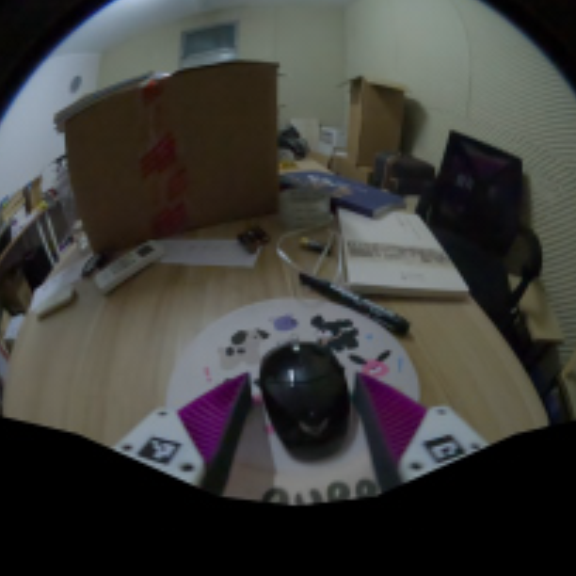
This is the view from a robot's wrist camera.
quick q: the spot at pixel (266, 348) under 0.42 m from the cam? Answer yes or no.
yes
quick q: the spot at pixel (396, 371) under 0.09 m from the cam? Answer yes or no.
no
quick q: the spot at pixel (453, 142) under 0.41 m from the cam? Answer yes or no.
no
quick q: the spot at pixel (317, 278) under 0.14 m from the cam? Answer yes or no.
no
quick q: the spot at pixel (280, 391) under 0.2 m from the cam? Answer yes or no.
yes
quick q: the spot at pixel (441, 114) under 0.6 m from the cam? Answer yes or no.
no
